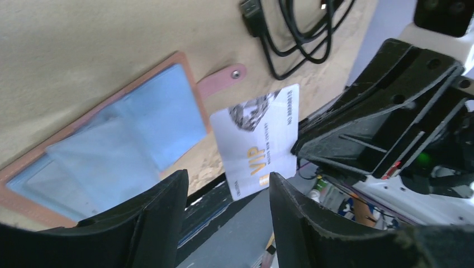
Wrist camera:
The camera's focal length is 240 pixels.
Do you need to move left to be aligned with the pale credit card seen at (x=254, y=125)? Yes or no? No.
